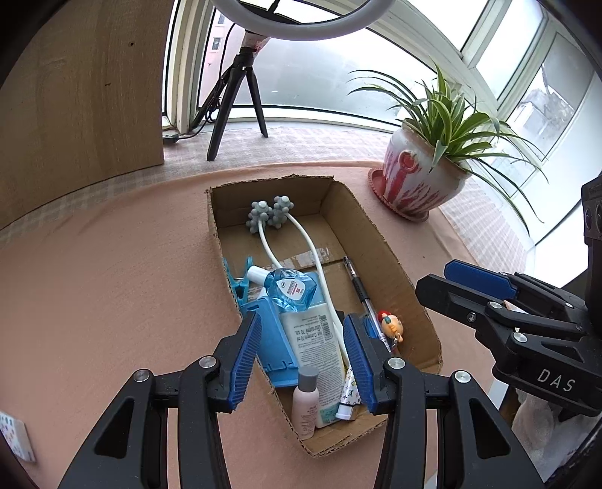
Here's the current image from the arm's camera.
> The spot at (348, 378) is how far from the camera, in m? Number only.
0.178
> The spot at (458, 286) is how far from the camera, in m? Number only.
0.102
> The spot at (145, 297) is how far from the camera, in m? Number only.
0.195
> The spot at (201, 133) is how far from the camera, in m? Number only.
0.375
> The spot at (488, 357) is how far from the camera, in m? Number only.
0.284
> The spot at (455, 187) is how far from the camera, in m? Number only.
0.313
